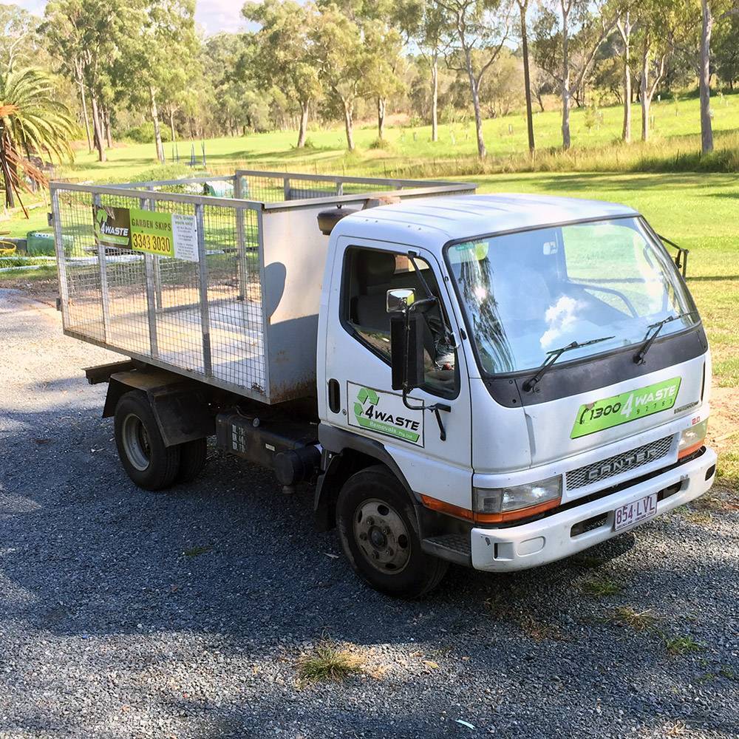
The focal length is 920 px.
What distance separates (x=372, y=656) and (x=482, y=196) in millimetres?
2859

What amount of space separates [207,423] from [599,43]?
50.1m

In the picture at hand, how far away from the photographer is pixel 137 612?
537cm

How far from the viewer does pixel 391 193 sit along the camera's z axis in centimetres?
600

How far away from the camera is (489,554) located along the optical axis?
4.56 meters

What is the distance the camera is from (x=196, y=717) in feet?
14.2

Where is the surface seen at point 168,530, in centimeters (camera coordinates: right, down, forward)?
(-143, 115, 656)

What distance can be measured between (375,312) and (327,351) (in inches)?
14.4

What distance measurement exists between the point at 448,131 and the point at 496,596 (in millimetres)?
77958

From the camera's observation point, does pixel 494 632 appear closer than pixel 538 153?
Yes

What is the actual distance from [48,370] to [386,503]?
7247 millimetres

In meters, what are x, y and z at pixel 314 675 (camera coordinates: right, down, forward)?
(-0.28, 1.54, 4.61)

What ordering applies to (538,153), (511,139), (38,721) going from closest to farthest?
1. (38,721)
2. (538,153)
3. (511,139)

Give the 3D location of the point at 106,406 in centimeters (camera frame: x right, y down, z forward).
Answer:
(-221, 31, 772)

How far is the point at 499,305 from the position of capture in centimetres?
470

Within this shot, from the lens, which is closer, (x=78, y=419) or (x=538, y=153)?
(x=78, y=419)

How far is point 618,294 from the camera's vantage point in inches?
204

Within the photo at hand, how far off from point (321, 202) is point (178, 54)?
73.0m

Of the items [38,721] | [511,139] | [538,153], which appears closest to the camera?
[38,721]

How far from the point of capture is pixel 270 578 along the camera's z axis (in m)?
5.72

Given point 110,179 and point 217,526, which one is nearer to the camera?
point 217,526

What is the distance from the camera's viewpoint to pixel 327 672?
4.62 m

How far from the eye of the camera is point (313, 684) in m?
4.54
